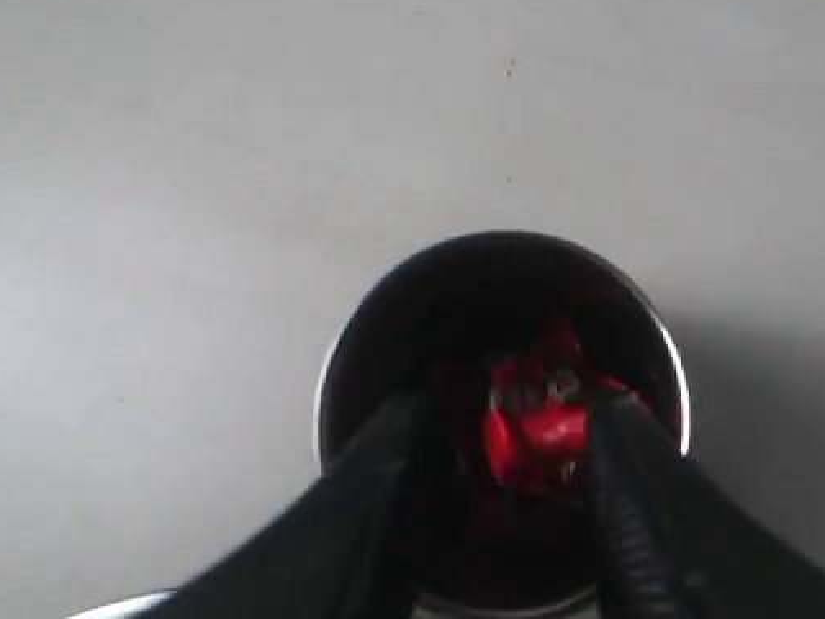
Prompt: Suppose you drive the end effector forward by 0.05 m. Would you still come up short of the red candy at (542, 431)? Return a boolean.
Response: False

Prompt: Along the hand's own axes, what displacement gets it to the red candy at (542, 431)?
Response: 0.007 m right; 0.023 m down; 0.037 m forward

